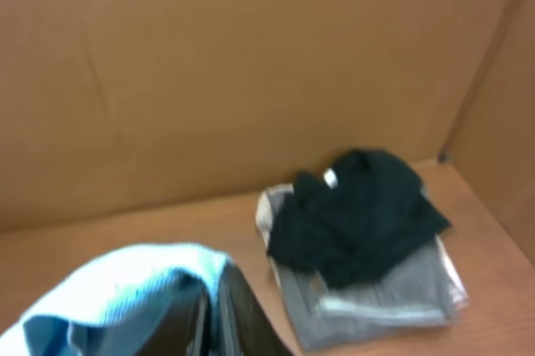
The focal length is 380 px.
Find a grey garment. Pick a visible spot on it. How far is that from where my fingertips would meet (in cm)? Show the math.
Where the fingertips would meet: at (211, 284), depth ≈ 9.5 cm
Grey garment: at (355, 313), depth ≈ 55.4 cm
Forward = object depth - fingertip depth = 55.4 - 9.5 = 45.9 cm
Right of the fingertips ≈ 21.4 cm
Down from the fingertips ≈ 21.4 cm
Straight-line distance = √(forward² + right² + down²) = √(45.9² + 21.4² + 21.4²) = 55.0 cm
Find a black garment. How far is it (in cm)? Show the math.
Pixel: (349, 228)
Edge pixels: (287, 265), (412, 171)
Size in pixels = √((412 - 287)² + (265 - 171)²) = 156 px
Actual size ≈ 25.8 cm
Distance from the camera = focal length × actual size / size in pixels = 380 × 25.8 / 156 = 62.8 cm
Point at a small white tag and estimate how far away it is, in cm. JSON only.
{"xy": [329, 176], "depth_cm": 62.8}
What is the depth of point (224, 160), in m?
0.730
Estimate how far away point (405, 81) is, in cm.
65.4
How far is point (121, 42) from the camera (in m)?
0.515
